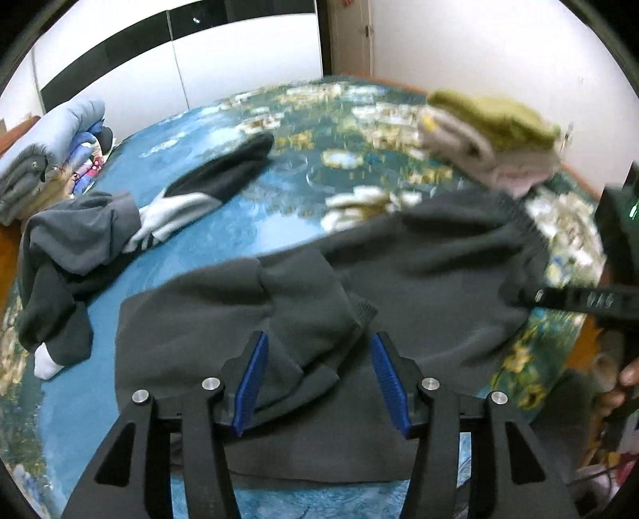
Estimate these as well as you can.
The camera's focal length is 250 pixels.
Question: Find the depth of the bunched leg cuffs seen at x=320, y=315. Report lengths in cm.
Answer: 15.7 cm.

Question: the depth at the spot at x=501, y=298? Report lengths in cm.
Answer: 19.2 cm.

Question: Please tell me the depth of the spot at x=387, y=154 as seen from the camera. Report lengths in cm.
Answer: 41.5 cm.

